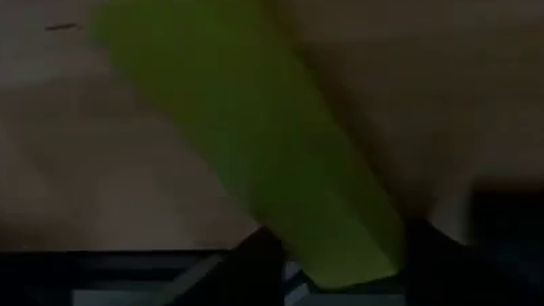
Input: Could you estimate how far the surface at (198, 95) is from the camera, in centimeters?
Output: I'd estimate 6.8 centimeters.
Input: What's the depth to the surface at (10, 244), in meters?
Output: Somewhere near 0.134 meters.
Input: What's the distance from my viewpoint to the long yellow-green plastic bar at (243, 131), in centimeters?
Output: It's 7.1 centimeters away.
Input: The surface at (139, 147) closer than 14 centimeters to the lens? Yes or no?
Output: Yes.
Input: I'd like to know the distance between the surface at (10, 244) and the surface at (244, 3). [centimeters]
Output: Roughly 11.3 centimeters in a straight line.
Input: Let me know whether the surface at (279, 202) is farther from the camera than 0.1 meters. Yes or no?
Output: No.
